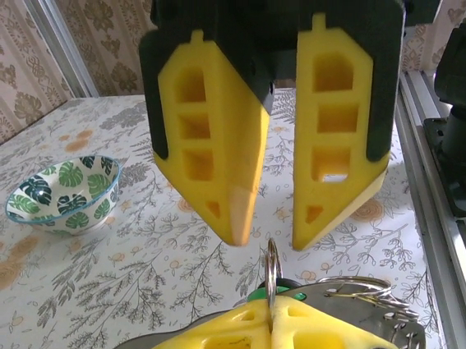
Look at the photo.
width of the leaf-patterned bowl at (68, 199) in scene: 12 cm
